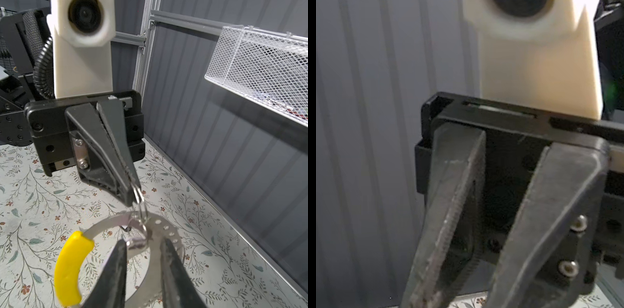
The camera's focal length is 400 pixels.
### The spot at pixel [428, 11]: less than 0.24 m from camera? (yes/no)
No

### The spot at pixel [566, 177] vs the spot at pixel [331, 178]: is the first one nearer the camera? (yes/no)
Yes

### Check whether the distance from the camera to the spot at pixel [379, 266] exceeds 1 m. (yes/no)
No

